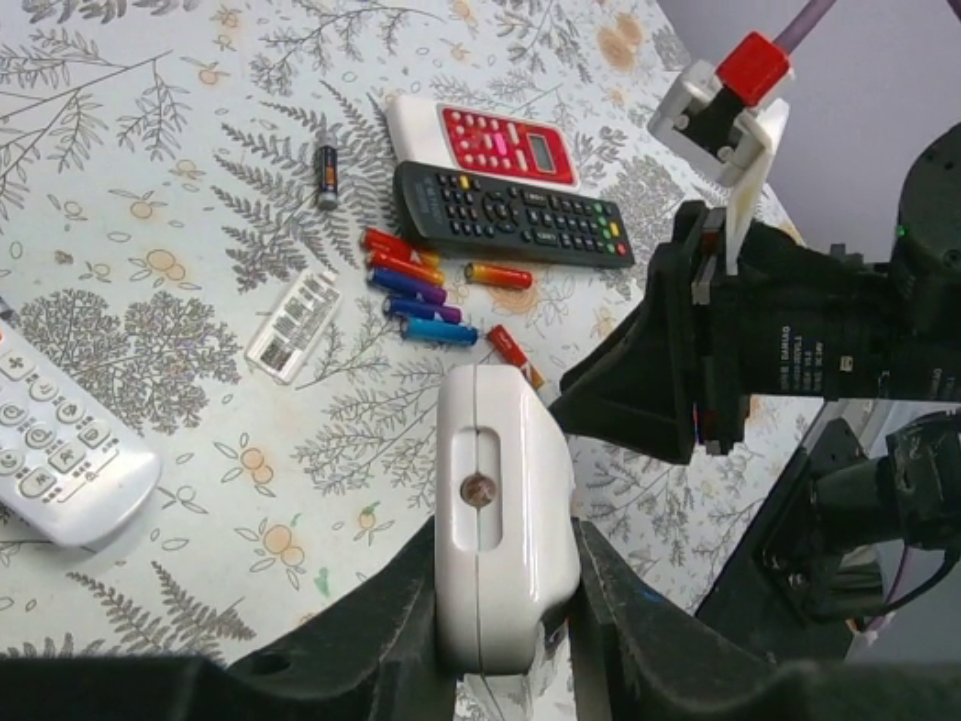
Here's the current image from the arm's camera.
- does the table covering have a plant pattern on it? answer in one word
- yes
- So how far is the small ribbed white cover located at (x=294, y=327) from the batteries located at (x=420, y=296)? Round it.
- 7 cm
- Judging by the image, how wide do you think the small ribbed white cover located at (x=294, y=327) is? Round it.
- 2 cm
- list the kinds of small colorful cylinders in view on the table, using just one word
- batteries
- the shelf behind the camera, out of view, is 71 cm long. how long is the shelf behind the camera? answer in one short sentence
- the shelf is 71 cm long.
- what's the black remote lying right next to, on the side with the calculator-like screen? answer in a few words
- the red and white remote
